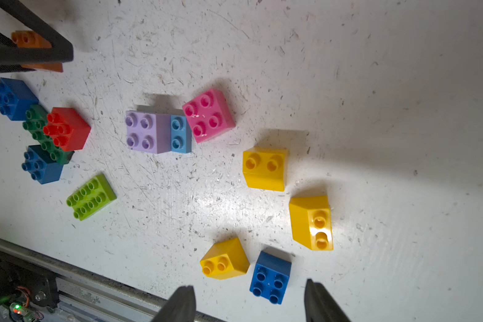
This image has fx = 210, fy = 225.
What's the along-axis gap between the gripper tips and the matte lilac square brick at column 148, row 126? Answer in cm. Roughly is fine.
11cm.
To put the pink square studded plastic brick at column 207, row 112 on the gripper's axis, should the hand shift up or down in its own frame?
Up.
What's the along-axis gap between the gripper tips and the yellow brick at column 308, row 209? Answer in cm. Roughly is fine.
6cm.
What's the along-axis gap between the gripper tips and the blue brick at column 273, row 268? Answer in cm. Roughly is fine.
7cm.
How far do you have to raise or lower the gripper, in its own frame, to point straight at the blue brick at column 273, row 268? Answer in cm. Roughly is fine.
Down 6cm.
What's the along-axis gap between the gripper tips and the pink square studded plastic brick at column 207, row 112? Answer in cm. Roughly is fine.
11cm.
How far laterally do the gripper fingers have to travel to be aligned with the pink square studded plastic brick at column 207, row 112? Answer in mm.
Left 32mm.
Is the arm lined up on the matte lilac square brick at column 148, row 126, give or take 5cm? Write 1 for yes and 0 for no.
0
